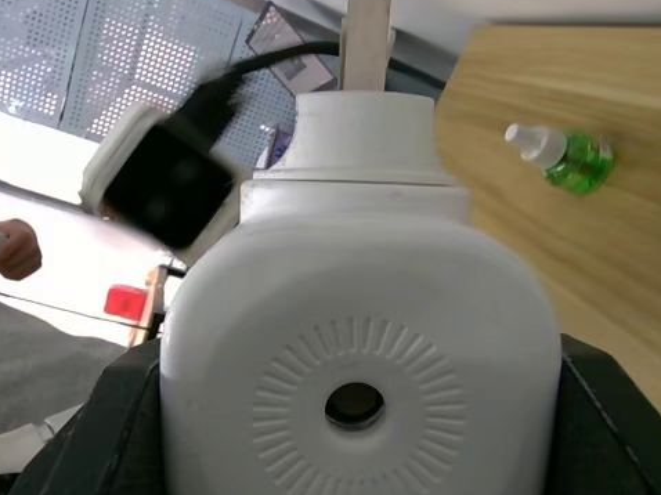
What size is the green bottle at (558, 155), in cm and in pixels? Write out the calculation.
True span ~ 8.3 cm
Endpoints: (504, 135), (607, 174)
Apparent span = sqrt((607 - 504)**2 + (174 - 135)**2) = 110 px
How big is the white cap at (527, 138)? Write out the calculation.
True span ~ 4.5 cm
Endpoints: (507, 128), (562, 155)
Apparent span = sqrt((562 - 507)**2 + (155 - 128)**2) = 61 px
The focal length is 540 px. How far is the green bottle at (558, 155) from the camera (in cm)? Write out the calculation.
Distance from the camera = focal length * true span / apparent span = 540 * 8.3 / 110 = 40.7 cm
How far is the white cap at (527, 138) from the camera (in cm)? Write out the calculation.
Distance from the camera = focal length * true span / apparent span = 540 * 4.5 / 61 = 39.8 cm
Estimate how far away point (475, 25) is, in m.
0.682
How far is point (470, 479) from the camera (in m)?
0.076
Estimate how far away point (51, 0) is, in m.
1.272
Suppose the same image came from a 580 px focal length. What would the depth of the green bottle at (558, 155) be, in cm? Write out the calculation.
Distance from the camera = focal length * true span / apparent span = 580 * 8.3 / 110 = 43.8 cm
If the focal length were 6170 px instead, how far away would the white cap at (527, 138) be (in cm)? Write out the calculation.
Distance from the camera = focal length * true span / apparent span = 6170 * 4.5 / 61 = 455.2 cm
